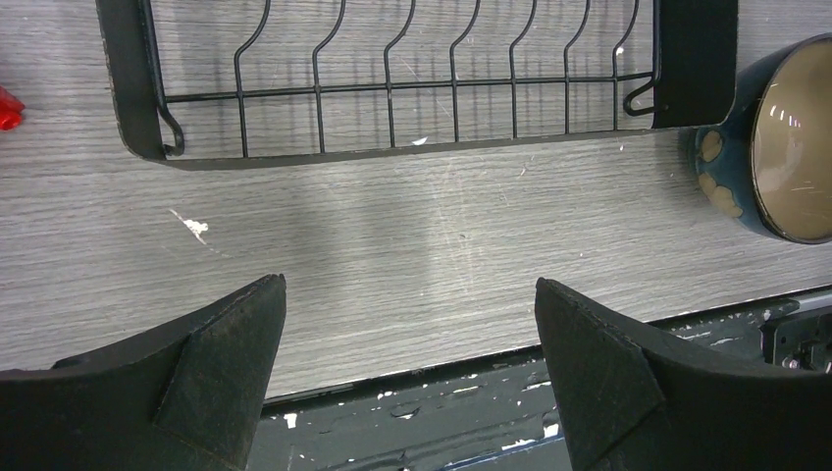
axial distance tip to the dish rack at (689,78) = 15 cm
lateral correction for the dish rack = 16 cm to the right
